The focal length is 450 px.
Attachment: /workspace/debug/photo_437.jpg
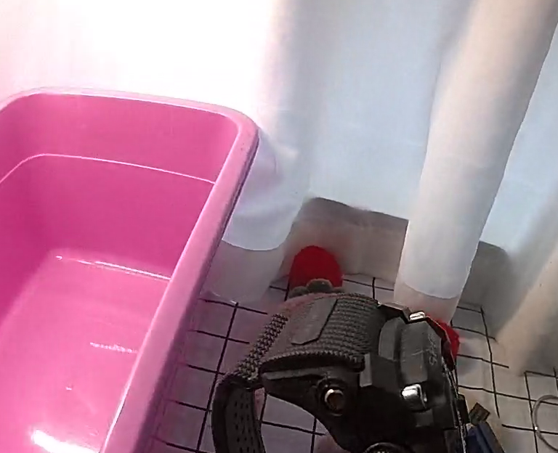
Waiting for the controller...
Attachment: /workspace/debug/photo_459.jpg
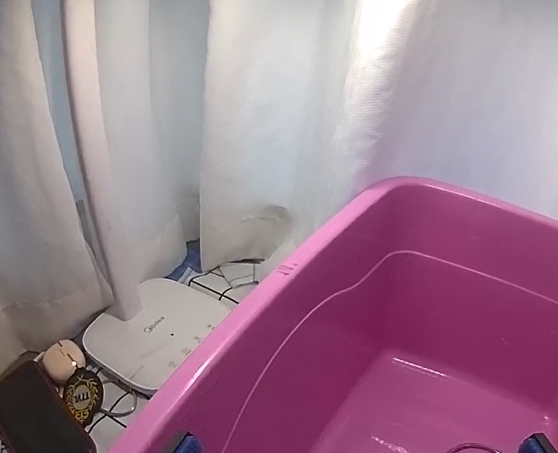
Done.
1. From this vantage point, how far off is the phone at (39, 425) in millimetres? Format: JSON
{"value_mm": 361}
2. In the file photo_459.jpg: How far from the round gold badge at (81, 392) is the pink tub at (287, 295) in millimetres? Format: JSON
{"value_mm": 279}
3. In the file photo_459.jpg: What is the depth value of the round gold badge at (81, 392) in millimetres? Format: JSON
{"value_mm": 394}
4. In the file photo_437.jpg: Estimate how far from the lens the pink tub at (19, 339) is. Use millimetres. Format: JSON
{"value_mm": 373}
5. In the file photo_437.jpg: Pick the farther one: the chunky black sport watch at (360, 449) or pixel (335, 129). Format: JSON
{"value": "pixel (335, 129)"}
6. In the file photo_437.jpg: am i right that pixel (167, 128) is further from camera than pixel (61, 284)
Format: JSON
{"value": false}
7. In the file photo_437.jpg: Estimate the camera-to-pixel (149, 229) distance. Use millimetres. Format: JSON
{"value_mm": 428}
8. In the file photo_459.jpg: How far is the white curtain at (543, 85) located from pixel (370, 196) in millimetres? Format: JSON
{"value_mm": 177}
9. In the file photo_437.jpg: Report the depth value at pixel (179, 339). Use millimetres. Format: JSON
{"value_mm": 196}
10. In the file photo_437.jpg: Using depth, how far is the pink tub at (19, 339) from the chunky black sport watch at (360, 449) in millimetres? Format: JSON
{"value_mm": 407}
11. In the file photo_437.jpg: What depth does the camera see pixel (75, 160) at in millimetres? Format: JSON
{"value_mm": 395}
